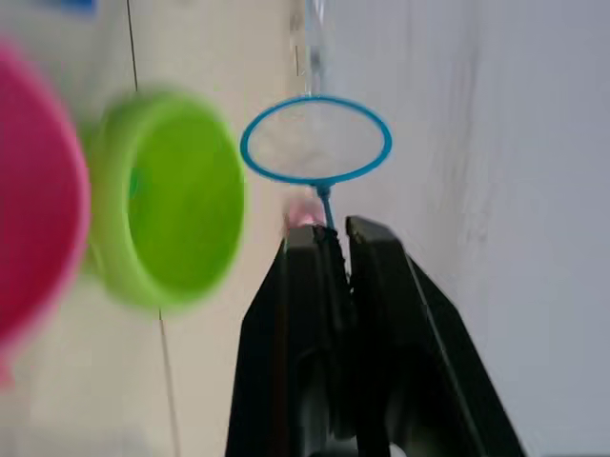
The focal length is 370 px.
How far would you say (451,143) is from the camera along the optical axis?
0.606 metres

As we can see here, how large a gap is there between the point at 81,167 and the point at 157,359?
233 millimetres

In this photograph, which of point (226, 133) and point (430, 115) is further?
point (430, 115)

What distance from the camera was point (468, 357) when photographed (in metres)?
0.060

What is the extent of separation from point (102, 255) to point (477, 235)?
1.914 feet

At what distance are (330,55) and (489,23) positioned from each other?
25.1 centimetres

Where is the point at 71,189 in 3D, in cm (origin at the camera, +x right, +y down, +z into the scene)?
(-10.3, -1.7, 16.1)

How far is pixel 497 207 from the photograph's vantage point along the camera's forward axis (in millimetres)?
608

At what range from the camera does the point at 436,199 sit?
62.6 cm

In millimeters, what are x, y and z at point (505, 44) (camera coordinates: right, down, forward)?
(304, -281, 565)

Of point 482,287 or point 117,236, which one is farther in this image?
point 482,287

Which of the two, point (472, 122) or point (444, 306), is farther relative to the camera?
point (472, 122)

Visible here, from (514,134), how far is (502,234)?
16.1cm

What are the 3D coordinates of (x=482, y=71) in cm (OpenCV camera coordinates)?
(27.4, -24.3, 57.7)

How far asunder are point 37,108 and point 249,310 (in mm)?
137

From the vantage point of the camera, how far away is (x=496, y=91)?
1.895 ft

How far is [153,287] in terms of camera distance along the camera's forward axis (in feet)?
0.653

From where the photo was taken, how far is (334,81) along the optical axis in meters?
0.644

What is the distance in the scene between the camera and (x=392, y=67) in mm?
614

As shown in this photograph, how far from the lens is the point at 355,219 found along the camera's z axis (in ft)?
0.280

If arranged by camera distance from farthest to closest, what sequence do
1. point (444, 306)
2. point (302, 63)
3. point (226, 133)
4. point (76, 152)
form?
point (302, 63), point (226, 133), point (76, 152), point (444, 306)

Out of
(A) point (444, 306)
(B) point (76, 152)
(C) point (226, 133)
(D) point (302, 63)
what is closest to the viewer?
(A) point (444, 306)

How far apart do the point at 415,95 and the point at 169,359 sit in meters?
0.527
